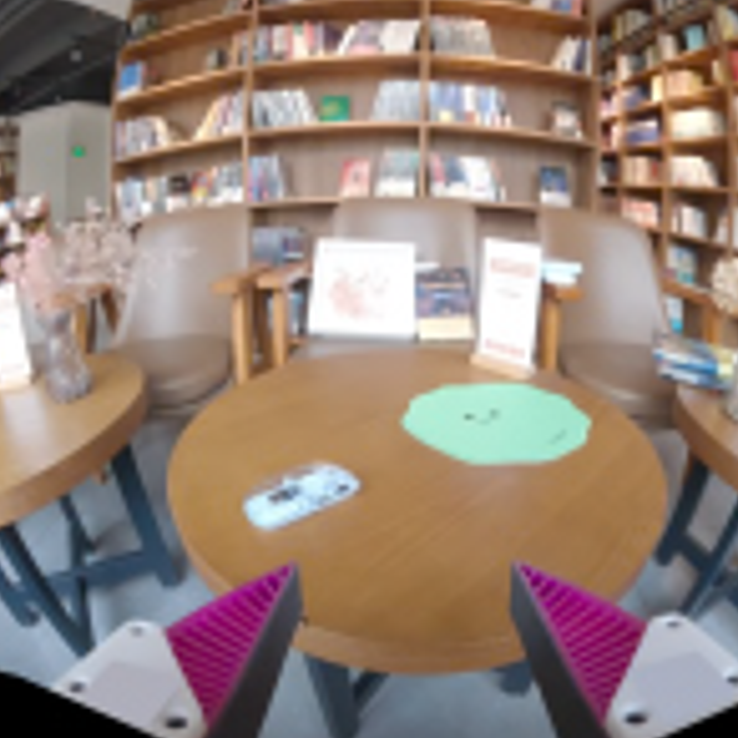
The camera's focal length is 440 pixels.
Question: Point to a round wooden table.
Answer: (376, 548)

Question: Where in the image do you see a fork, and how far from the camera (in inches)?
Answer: Not found

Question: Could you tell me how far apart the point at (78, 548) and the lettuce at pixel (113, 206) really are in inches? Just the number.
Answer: Not visible

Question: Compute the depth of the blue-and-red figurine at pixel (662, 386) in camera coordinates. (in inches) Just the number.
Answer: Can't see any blue-and-red figurine

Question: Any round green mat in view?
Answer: Yes

